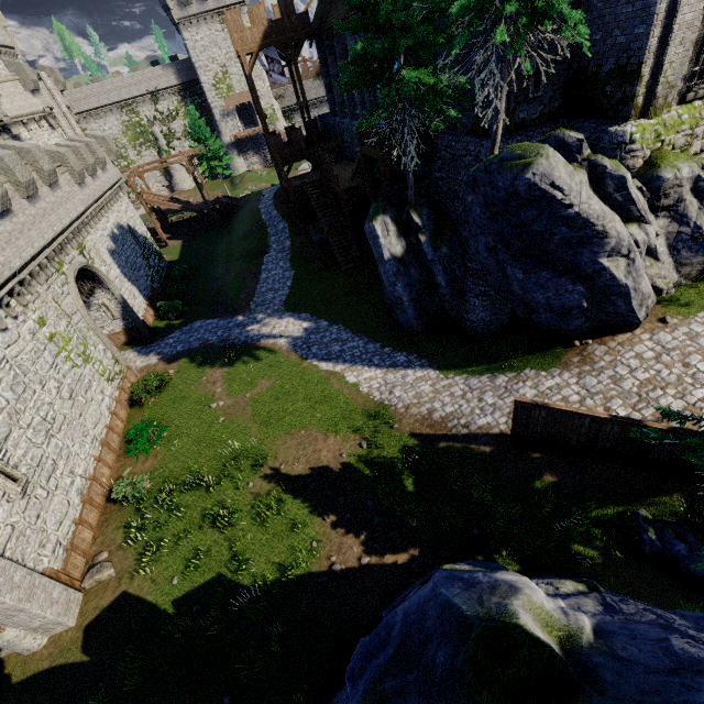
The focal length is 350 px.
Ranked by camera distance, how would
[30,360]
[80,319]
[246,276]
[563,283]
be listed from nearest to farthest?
[563,283], [30,360], [80,319], [246,276]

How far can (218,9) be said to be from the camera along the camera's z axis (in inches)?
1914

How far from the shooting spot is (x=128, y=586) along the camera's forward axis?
12047mm

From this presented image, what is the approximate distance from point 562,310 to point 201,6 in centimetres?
6410

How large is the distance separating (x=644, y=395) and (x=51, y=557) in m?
20.5

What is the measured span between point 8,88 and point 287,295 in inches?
1174

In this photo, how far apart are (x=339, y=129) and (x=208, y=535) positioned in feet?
109

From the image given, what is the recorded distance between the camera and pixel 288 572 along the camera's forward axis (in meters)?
11.1

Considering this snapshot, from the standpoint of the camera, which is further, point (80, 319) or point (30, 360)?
point (80, 319)

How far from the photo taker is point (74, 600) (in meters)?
11.8

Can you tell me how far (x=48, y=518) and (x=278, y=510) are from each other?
814cm

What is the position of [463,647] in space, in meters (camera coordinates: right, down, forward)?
(1.52, 4.01, 4.78)

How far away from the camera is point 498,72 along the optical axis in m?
10.1

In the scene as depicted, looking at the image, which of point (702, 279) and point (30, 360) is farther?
point (30, 360)

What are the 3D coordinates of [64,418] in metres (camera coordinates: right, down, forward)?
(-12.27, 2.84, 15.02)

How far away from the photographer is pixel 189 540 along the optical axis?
1281 cm

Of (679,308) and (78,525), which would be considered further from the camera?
(78,525)

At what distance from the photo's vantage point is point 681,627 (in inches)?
216

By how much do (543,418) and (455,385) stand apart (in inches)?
175

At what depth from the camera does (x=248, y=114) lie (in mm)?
63031

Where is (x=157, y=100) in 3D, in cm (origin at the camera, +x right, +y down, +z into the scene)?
(-3001, -3885, 5441)

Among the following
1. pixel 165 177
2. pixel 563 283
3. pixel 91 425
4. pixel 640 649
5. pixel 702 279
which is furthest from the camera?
pixel 165 177

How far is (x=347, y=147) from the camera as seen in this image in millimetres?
31188
